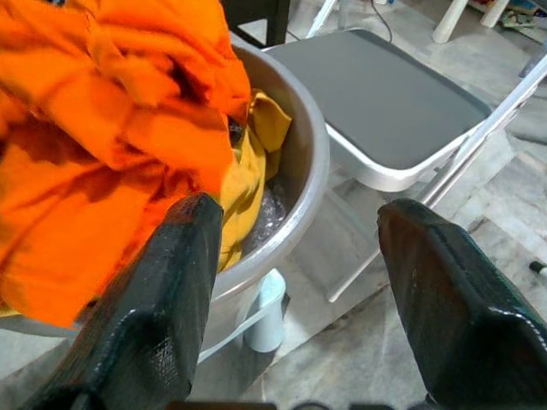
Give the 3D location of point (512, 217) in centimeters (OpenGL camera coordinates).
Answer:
(75.2, -4.7, -108.4)

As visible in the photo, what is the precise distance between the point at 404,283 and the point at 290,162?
0.935 feet

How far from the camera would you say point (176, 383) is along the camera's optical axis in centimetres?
6.8

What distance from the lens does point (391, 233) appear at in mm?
97

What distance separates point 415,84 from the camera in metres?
0.704

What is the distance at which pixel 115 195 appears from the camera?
192 mm

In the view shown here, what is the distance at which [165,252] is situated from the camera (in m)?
0.069

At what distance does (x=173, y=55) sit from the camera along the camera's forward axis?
188mm

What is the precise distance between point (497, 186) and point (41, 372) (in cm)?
136.6

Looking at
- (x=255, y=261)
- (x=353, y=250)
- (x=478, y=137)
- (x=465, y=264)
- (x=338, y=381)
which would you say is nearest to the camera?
(x=465, y=264)

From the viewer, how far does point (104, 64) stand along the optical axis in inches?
6.75

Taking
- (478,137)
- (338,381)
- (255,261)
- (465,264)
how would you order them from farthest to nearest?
1. (338,381)
2. (478,137)
3. (255,261)
4. (465,264)

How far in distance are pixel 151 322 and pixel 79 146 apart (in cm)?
16.0

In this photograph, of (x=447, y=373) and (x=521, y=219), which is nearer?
(x=447, y=373)

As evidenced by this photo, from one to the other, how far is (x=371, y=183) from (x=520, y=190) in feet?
2.974

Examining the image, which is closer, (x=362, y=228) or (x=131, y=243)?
(x=131, y=243)

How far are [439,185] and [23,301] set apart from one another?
669mm

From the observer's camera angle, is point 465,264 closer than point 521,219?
Yes

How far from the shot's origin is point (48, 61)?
17.5 cm

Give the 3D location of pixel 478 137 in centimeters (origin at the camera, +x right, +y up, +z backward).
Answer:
(36.6, 11.6, -61.6)

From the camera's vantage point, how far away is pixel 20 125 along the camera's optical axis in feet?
0.606

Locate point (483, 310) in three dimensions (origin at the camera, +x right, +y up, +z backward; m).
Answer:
(0.036, -0.019, -0.059)

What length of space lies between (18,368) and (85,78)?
0.790 meters
